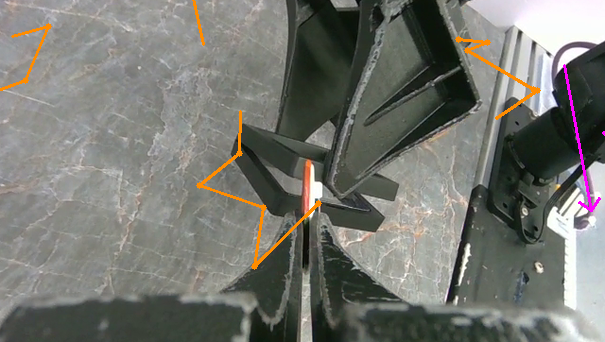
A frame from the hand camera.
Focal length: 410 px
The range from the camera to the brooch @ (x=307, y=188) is 15.4 centimeters.
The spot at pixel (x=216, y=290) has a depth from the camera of 25.3 centimeters.
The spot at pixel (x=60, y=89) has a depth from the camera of 27.7 centimeters.
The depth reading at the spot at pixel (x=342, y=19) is 23.9 centimeters.
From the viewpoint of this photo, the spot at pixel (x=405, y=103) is 19.0 centimeters away.
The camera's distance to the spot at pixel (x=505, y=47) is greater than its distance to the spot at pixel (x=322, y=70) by 36.6 centimeters.
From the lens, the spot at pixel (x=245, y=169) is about 23.0 centimeters away.
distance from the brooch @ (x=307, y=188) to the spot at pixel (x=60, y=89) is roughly 21.4 centimeters
